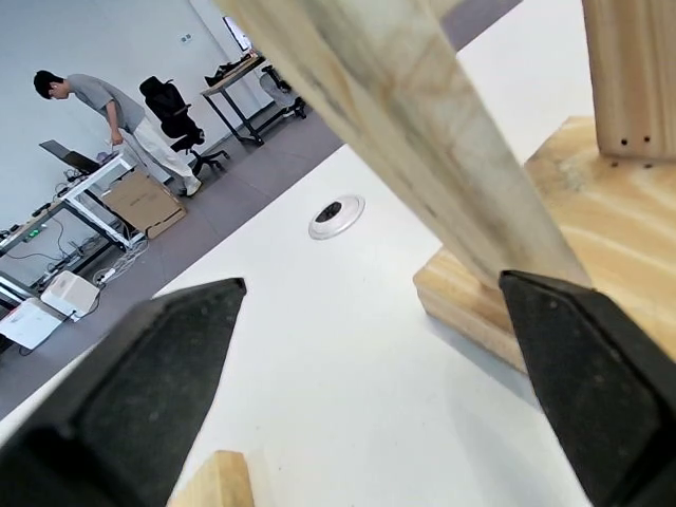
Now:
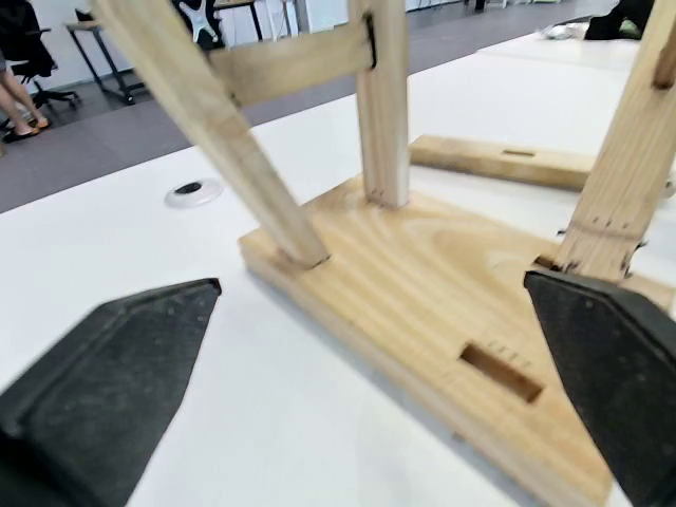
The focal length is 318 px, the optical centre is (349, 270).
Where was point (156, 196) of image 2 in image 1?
[300, 229]
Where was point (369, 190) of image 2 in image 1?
[612, 142]
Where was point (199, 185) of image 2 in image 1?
[339, 205]
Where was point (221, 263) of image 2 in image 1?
[390, 304]
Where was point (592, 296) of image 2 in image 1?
on the gripper
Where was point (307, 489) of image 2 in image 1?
out of view
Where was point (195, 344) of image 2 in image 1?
on the gripper
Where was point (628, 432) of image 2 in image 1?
on the gripper
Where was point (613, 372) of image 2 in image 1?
on the gripper
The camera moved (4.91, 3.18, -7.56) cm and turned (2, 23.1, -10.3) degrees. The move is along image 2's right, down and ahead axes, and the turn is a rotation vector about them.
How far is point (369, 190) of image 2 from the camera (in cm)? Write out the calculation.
In image 1: (612, 142)
Lens distortion: small
Corrected for the turn = (612, 142) rotated by (-2, -23.1, 10.3) degrees = (455, 208)
Disparity in x = 455 - 369 = 86 px
Pixels from centre = 455 - 349 = 106 px
Depth = (focal length · move right - pixels from centre · move ahead) / disparity = (318 · 4.91 - 106 · (-7.56)) / 86 = (1561.38 - (-801.36)) / 86 = 2362.74 / 86 = 27.5 cm
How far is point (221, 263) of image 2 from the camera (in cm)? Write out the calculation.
In image 1: (390, 304)
Lens distortion: small
Corrected for the turn = (390, 304) rotated by (-2, -23.1, 10.3) degrees = (252, 312)
Disparity in y = 312 - 263 = 49 px
Pixels from centre = 312 - 270 = 42 px
Depth = (focal length · move down - pixels from centre · move ahead) / disparity = (318 · 3.18 - 42 · (-7.56)) / 49 = (1011.24 - (-317.52)) / 49 = 1328.76 / 49 = 27.1 cm
